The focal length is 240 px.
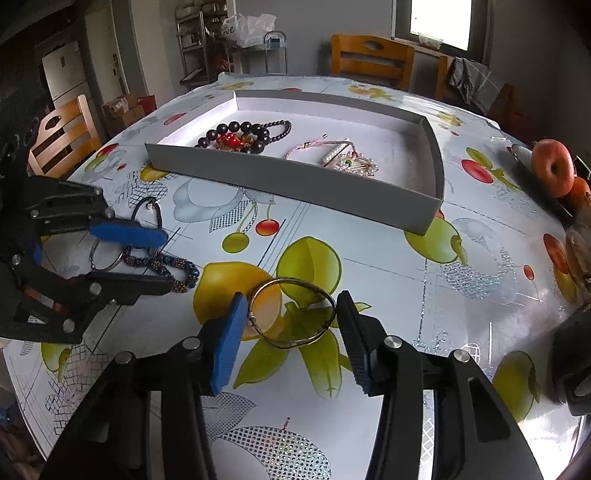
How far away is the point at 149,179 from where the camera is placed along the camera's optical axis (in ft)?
0.756

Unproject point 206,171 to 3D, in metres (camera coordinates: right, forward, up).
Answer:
(-0.084, 0.208, 0.065)

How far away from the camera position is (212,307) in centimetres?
13.4

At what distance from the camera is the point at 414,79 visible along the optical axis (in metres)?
0.885

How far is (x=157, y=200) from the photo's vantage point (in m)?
0.202

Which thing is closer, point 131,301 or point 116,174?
point 131,301

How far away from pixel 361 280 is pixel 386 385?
8.5cm

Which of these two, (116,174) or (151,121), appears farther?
(151,121)

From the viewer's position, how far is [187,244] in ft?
0.546

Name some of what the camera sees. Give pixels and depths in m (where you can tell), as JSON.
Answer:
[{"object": "thin silver ring", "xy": [106, 256]}, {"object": "gold bangle", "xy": [293, 314]}, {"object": "blue beaded bracelet", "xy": [170, 267]}, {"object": "grey shallow box", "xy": [331, 189], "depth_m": 0.170}, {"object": "black cord bracelet", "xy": [149, 208]}, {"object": "fruit-print oilcloth", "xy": [466, 296], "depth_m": 0.131}]

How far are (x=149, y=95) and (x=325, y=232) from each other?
250.7 cm

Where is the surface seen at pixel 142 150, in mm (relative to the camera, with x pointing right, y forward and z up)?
(-231, 286, 136)

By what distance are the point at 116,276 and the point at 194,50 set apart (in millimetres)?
2798

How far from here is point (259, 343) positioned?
120mm

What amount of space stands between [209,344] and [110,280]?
7.9 cm

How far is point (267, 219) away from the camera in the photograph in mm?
182

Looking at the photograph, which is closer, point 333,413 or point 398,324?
point 333,413

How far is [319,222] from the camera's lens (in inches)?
7.03
